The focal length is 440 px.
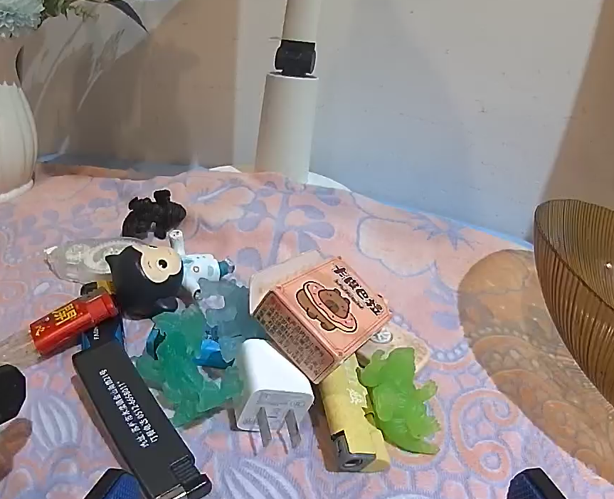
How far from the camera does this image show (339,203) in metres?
0.348

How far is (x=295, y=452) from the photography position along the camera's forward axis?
15.9 cm

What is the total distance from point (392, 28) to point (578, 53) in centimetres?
17.9

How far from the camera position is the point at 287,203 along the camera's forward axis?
33.6 cm

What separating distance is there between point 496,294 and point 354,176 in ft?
0.695

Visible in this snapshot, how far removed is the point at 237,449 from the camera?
0.157 meters

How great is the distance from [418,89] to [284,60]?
13.4cm

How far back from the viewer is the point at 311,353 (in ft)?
0.536

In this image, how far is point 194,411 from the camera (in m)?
0.164

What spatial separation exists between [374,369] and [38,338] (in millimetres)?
159

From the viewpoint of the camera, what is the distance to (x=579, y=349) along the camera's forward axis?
184 mm

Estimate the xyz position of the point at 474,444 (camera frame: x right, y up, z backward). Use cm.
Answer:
(7.5, -8.4, -17.0)

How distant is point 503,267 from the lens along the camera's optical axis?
1.042 feet

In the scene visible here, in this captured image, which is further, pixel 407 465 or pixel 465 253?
pixel 465 253

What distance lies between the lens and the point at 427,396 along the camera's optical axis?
180mm

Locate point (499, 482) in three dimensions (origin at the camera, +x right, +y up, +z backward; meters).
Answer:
(0.082, -0.094, -0.152)

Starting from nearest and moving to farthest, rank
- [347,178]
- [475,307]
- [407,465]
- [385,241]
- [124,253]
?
[407,465] → [124,253] → [475,307] → [385,241] → [347,178]

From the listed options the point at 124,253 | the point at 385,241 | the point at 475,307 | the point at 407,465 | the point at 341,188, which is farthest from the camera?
the point at 341,188

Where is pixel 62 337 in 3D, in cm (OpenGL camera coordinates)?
(-11.8, -3.7, -18.6)

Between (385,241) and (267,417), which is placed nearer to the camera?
(267,417)

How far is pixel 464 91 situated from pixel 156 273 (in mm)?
328

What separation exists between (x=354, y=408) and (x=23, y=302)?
7.98 inches

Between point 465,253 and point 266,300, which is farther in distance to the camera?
point 465,253
